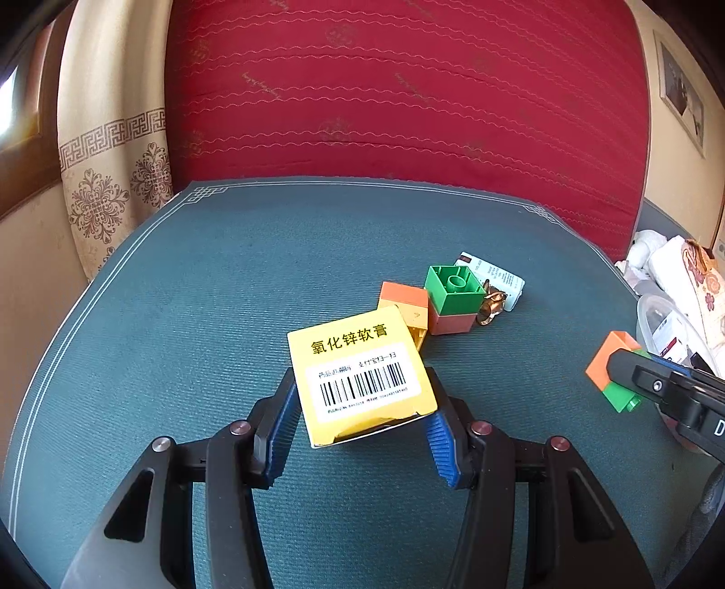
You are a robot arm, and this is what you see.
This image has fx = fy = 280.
Input: Say the depth of the yellow carton at pixel column 358, row 376.
a: 2.8 centimetres
b: 1.5 centimetres
c: 9.0 centimetres
d: 5.0 centimetres
Output: c: 9.0 centimetres
Input: I'd like the distance from the camera to the surface at column 559, row 209.
a: 62.2 centimetres
b: 117.4 centimetres
c: 221.8 centimetres
Output: a: 62.2 centimetres
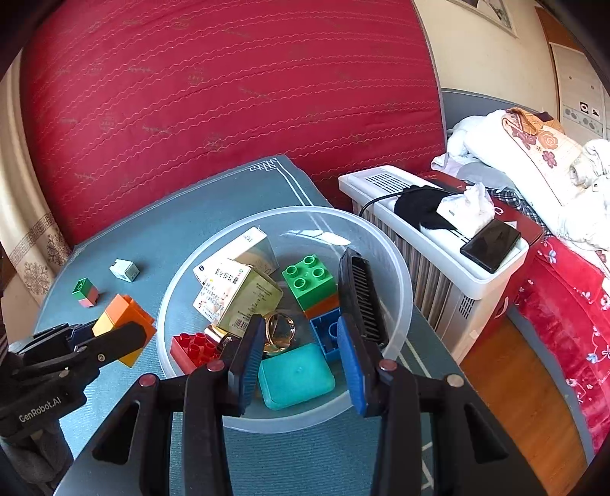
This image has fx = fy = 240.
Input: Say the depth of the surface at column 487, row 255.
a: 9.7 centimetres
b: 30.1 centimetres
c: 20.6 centimetres
d: 14.1 centimetres
Output: b: 30.1 centimetres
Input: I'd like the distance from the camera to the bowl at pixel column 397, row 267.
a: 17.4 centimetres
b: 27.4 centimetres
Output: a: 17.4 centimetres
